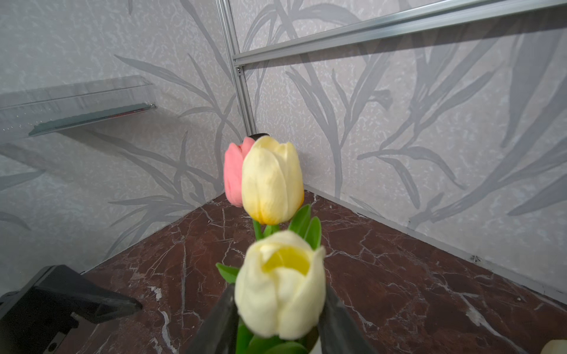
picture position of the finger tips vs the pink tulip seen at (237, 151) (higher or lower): lower
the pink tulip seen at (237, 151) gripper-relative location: 26 mm left / 40 mm up / 72 mm forward
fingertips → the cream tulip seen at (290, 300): 26 mm
